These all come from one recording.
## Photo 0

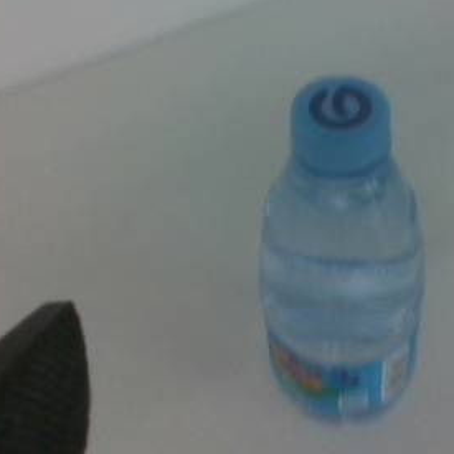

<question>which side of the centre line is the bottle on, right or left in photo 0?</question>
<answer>Right</answer>
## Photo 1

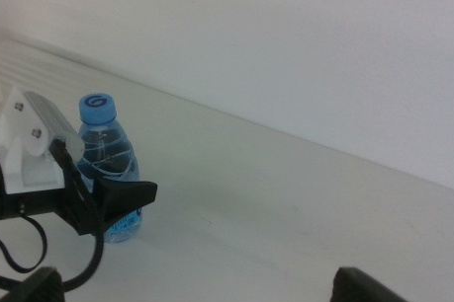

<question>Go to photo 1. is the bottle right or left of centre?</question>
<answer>Left</answer>
